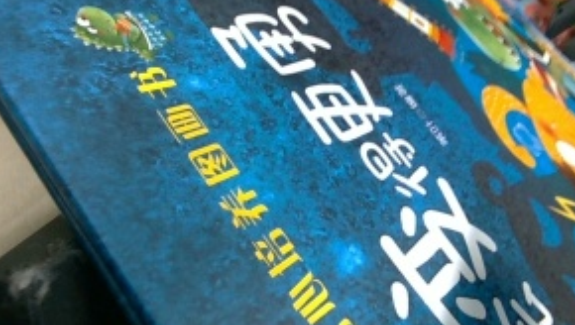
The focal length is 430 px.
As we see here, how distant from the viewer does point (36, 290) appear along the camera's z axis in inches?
2.23

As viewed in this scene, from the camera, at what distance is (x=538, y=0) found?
0.298 meters

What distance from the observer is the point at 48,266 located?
2.31 inches

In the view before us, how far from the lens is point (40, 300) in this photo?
0.057 metres

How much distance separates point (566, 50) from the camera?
0.830ft

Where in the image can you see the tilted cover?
(314, 167)

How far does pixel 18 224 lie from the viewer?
0.482ft

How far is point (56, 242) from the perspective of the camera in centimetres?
6.3
